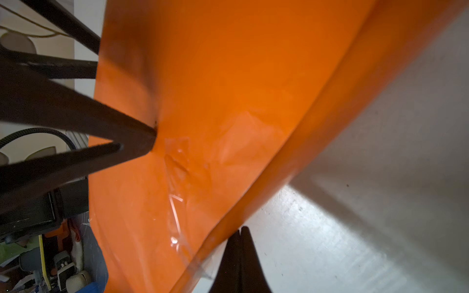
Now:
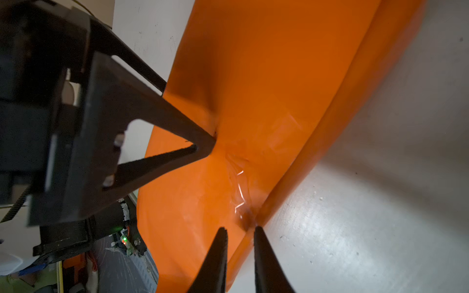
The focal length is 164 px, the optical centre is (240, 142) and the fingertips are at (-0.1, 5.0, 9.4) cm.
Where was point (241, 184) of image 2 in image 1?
[177, 208]
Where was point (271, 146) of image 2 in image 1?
[219, 157]
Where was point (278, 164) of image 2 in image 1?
[225, 190]
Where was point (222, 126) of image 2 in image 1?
[163, 114]
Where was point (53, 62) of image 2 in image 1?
out of view
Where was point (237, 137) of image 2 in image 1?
[180, 134]
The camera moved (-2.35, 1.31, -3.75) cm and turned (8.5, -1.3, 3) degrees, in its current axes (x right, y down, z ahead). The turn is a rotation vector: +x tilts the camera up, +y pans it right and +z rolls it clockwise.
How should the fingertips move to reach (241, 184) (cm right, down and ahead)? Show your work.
Match in image 1: (177, 208)
Lens distortion: small
Corrected for the turn = (177, 208) rotated by (-8.5, 1.3, -3) degrees = (181, 241)
Parallax in x = 181 - 241 = -60 px
Pixels from centre = 181 - 240 = -59 px
Depth = (focal length * move right - pixels from centre * move ahead) / parallax = (164 * (-2.35) - (-59) * (-3.75)) / (-60) = (-385.4 - 221.25) / (-60) = -606.65 / (-60) = 10.1 cm
Right of the camera: about 0.1 cm
Down from the camera: about 2.4 cm
Offset = (right, down, depth) - fingertips = (0.1, 2.4, 10.1) - (-0.1, 5.0, 9.4) = (0.2, -2.6, 0.7) cm
Between the fingers? no
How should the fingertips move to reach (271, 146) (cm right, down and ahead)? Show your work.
Match in image 1: (219, 157)
Lens distortion: small
Corrected for the turn = (219, 157) rotated by (-8.5, 1.3, -3) degrees = (224, 183)
Parallax in x = 224 - 271 = -47 px
Pixels from centre = 224 - 240 = -16 px
Depth = (focal length * move right - pixels from centre * move ahead) / parallax = (164 * (-2.35) - (-16) * (-3.75)) / (-47) = (-385.4 - 60) / (-47) = -445.4 / (-47) = 9.5 cm
Right of the camera = (x - centre x) * depth / focal length = (271 - 240) * 9.5 / 164 = 1.8 cm
Down from the camera = (y - centre y) * depth / focal length = (146 - 142) * 9.5 / 164 = 0.2 cm
Offset = (right, down, depth) - fingertips = (1.8, 0.2, 9.5) - (-0.1, 5.0, 9.4) = (1.9, -4.8, 0.1) cm
Between the fingers? no
